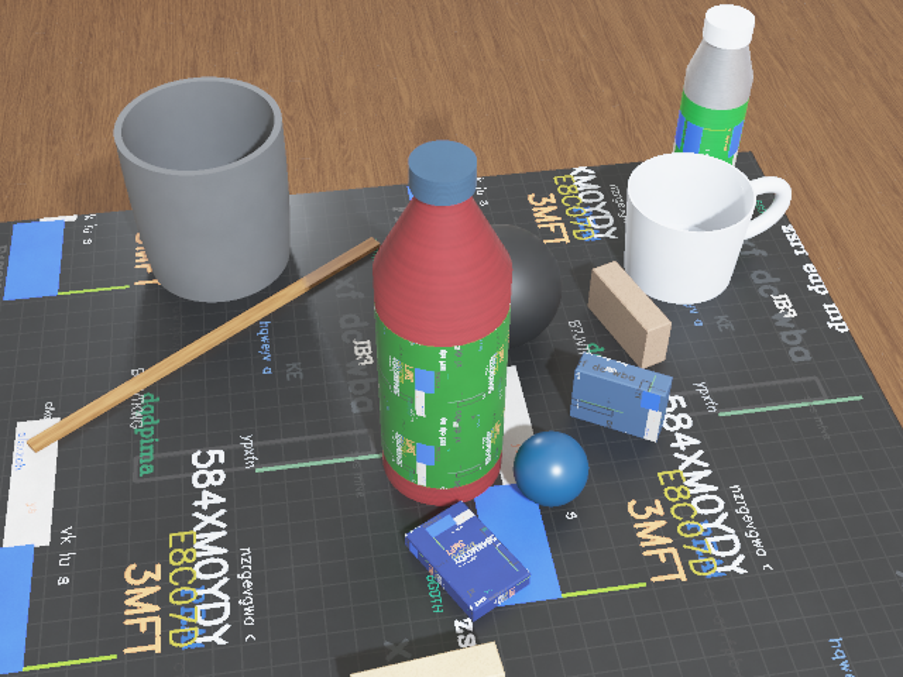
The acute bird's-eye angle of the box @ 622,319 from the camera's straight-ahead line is 28 degrees.
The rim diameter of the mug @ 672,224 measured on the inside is 7.5 cm.
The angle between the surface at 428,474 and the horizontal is 90 degrees.
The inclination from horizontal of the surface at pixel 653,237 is 86 degrees.
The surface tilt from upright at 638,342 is 1 degree.
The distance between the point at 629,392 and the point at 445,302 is 15.9 cm.
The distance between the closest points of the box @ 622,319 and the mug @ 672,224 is 1.8 cm.
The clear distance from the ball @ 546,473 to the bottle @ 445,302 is 0.9 cm.
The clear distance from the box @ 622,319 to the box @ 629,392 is 3.5 cm.
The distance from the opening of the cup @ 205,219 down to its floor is 9.6 cm.
